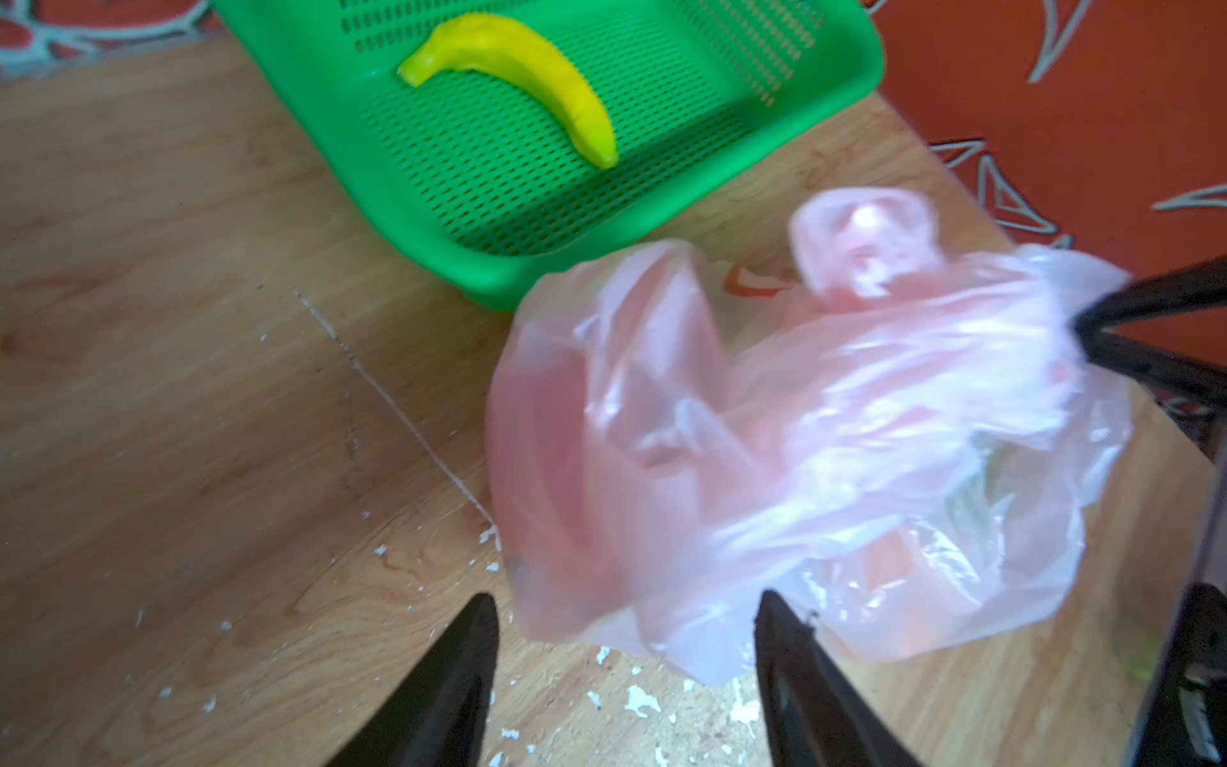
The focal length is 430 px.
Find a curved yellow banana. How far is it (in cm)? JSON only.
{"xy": [487, 43], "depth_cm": 30.1}
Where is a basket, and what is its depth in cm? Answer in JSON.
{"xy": [713, 78], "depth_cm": 39.5}
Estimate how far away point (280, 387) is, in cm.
22.7
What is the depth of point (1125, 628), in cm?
31.5
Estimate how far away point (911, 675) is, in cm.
26.2
